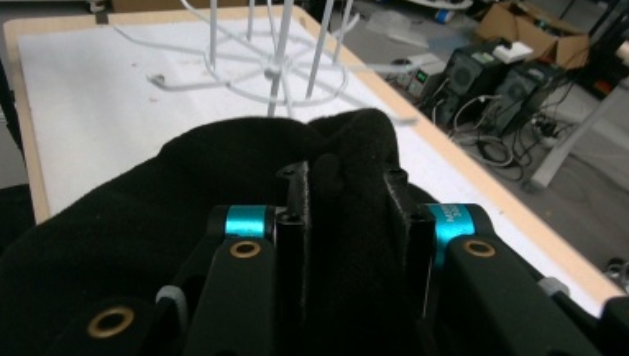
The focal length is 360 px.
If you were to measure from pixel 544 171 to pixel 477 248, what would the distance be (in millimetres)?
1920

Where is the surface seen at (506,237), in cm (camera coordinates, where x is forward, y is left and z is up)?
(46.6, -24.6, -7.6)

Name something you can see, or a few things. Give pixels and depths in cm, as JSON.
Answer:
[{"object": "soft hat", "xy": [225, 186], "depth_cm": 17.1}]

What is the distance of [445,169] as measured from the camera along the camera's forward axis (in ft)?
1.76

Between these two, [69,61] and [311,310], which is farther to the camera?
[69,61]

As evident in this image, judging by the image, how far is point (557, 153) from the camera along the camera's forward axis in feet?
5.84

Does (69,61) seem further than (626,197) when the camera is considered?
No

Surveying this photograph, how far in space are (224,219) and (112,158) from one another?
40.3cm

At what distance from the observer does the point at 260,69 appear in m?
0.62

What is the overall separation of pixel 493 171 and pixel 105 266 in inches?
71.20

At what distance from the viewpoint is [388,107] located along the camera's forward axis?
2.051 feet

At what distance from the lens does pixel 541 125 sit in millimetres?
2003

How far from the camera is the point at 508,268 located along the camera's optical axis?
65 mm

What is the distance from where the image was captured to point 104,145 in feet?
1.41

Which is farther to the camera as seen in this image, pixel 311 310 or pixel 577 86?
pixel 577 86

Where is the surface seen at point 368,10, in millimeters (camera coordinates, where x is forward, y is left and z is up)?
(2696, -405, 1261)

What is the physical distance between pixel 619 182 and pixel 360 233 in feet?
7.63

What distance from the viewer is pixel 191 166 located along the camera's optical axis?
175mm
